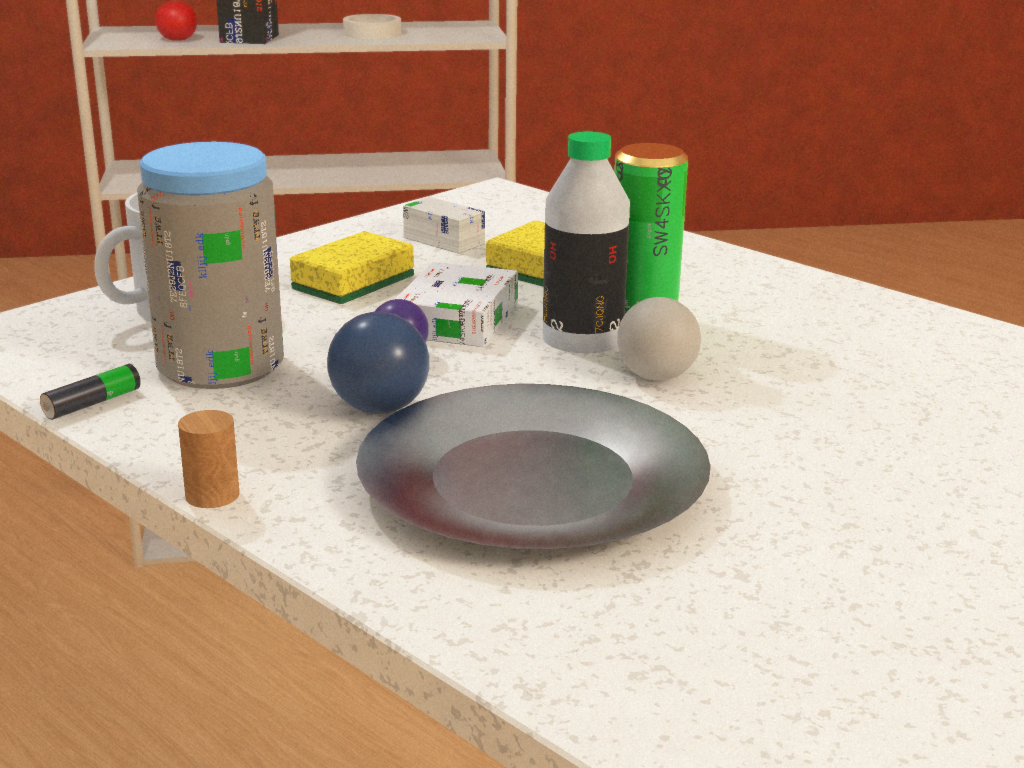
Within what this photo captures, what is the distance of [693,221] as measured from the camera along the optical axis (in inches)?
164.89

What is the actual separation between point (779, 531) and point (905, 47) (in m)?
3.609

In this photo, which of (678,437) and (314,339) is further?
(314,339)

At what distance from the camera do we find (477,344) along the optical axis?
39.55 inches

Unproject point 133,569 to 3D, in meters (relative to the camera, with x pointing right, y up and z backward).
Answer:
(-0.670, -0.328, -2.429)

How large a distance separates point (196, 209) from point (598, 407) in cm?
28.7

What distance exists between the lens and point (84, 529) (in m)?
2.553

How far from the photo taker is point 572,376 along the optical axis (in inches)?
37.75

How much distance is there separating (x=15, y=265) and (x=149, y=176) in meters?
3.206

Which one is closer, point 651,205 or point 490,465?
point 490,465

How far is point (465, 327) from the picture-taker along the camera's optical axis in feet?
3.286

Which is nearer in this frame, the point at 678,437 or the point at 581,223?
the point at 678,437

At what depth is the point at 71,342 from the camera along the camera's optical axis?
1.005 metres

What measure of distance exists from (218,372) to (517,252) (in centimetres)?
30.2

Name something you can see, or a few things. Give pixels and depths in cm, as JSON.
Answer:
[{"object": "plate", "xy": [533, 466], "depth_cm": 82.8}]

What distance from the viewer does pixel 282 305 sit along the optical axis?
107.7 centimetres

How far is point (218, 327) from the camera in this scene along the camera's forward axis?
91.0 cm

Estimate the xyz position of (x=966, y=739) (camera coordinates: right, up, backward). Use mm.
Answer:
(201, -157, -607)
